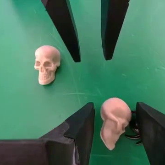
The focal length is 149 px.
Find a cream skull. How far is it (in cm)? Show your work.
Location: (114, 121)
Endpoints: (115, 143), (116, 98)
Apparent span = √((116 - 115)² + (143 - 98)²) = 45 px
Physical span ≈ 3.2 cm
Depth = focal length · physical span / apparent span = 149 · 3.2 / 45 = 10.6 cm
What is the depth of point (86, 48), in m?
0.141
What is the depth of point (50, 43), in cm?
14.5
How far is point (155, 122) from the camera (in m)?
0.075
